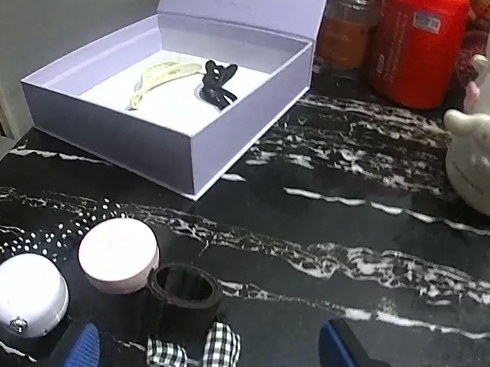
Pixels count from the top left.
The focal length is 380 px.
1. Towing the red canister and the white round jar at (27,287) away from the lens together, is the white round jar at (27,287) the trailing one?
yes
2. Tap the white round jar at (27,287) on its right side, camera view. Does the white round jar at (27,287) end up farther or closer, relative to the pink-lidded jar at (118,257)?
farther
3. To decrease the gap between the red canister and the white round jar at (27,287) by moving only the red canister, do I sweep it left or right in the image?
left
4. If this photo were turned upside down, would the red canister show up to the right or left of the pink-lidded jar at (118,257)?
left
5. Pushing the open lavender box at (163,132) from its left side in the image, would it travel toward the edge or the middle of the photo?
the middle
6. If you push the open lavender box at (163,132) toward the centre of the photo, on which side of it are you, left or right?
left
